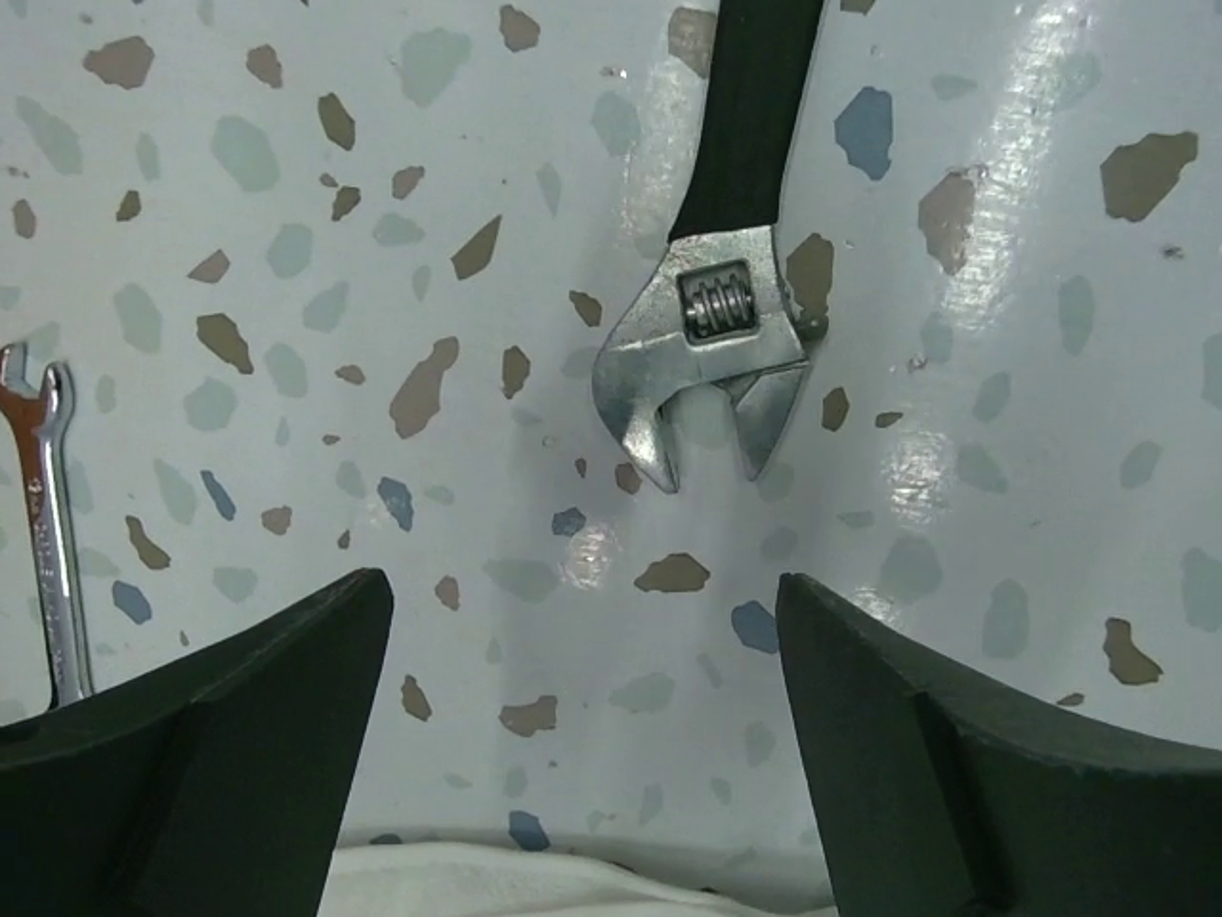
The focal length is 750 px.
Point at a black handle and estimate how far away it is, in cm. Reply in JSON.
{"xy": [766, 37], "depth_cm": 15.7}
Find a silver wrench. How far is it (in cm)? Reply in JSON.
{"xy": [41, 415], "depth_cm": 22.2}
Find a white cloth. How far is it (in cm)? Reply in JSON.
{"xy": [409, 879], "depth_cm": 23.3}
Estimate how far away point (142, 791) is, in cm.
7.0
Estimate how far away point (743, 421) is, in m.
0.178
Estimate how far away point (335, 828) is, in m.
0.118
